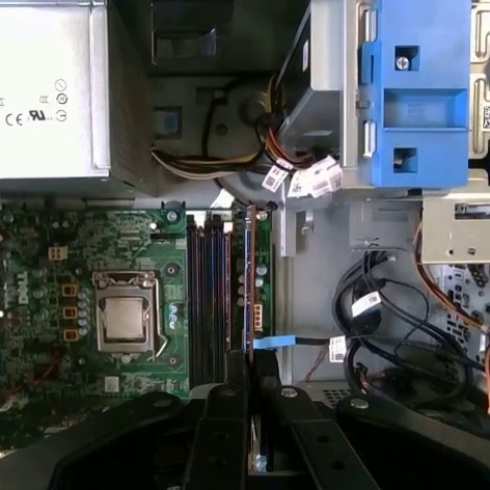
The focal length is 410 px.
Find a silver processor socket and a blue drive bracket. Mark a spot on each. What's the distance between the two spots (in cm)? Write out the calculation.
Silver processor socket: at (126, 317), depth ≈ 33.0 cm
Blue drive bracket: at (415, 93), depth ≈ 17.8 cm
Gap in the image plane ≈ 20.1 cm
Depth gap = 33.0 - 17.8 = 15.2 cm
Straight-line distance = sqrt(gap in the image plane^2 + depth gap^2) = sqrt(20.1^2 + 15.2^2) = 25.2 cm
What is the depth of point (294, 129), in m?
0.259
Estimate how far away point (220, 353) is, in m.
0.331
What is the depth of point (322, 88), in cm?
18.3
